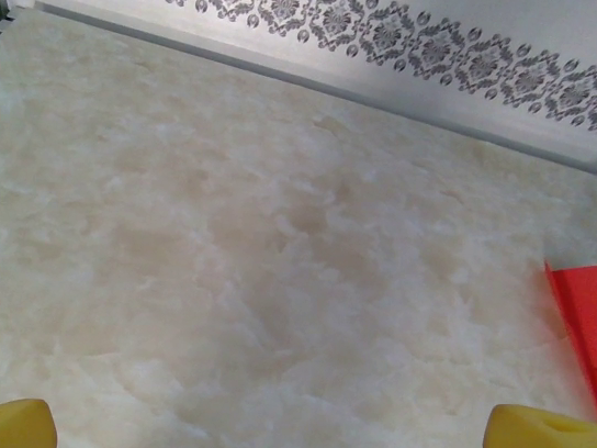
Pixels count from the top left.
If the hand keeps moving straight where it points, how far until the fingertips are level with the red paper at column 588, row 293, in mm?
About 278 mm

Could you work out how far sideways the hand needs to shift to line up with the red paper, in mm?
Right by 296 mm

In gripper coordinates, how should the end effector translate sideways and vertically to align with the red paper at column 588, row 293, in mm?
Right by 296 mm and down by 124 mm

